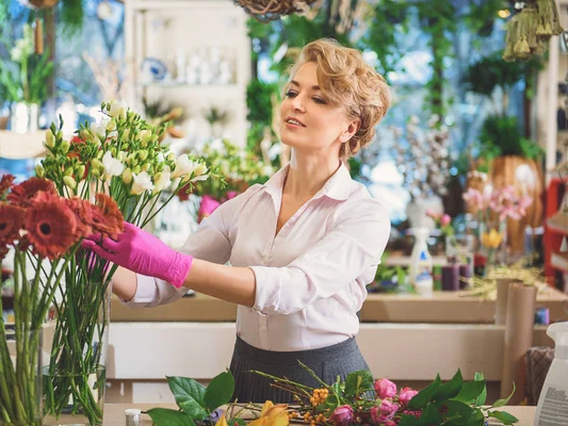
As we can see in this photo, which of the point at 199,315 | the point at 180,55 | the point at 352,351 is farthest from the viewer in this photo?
the point at 180,55

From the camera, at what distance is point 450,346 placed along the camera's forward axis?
9.24 ft

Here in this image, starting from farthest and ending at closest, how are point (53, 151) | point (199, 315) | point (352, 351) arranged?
1. point (199, 315)
2. point (352, 351)
3. point (53, 151)

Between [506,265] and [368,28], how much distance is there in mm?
3145

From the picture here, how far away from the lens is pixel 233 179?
391 centimetres

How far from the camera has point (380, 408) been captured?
1.32 meters

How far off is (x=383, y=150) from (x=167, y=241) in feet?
8.92

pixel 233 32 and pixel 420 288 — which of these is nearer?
pixel 420 288

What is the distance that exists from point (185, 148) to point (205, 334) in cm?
293

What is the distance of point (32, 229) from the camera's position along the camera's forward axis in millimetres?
1063

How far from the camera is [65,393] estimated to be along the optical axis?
135cm

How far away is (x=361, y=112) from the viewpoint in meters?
2.01

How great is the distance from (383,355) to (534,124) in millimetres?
4606

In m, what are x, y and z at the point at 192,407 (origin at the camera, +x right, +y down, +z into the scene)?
(-0.14, 0.30, 1.34)

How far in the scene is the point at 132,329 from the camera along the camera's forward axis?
9.34 feet

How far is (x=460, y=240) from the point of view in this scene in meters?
4.97

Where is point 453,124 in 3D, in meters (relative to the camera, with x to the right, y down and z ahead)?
(1.35, -0.71, 6.85)

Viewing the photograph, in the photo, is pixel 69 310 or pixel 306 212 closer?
pixel 69 310

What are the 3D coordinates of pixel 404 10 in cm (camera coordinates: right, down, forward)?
(98, -165, 697)

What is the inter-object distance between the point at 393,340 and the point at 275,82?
3.90m

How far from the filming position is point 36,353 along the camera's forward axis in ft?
3.92

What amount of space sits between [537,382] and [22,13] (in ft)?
17.3

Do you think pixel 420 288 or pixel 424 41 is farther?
pixel 424 41
